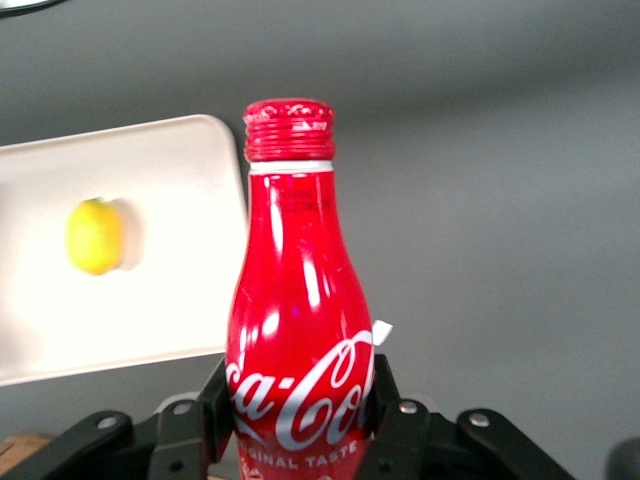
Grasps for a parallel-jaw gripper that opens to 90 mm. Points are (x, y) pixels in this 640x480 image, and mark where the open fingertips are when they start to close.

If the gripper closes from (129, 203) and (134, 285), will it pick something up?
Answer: No

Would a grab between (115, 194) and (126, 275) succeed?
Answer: No

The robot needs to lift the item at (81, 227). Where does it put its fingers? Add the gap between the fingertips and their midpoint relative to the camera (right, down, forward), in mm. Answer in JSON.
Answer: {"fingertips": [[63, 245], [140, 234]], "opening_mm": 87, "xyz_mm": [-242, -1, 417]}

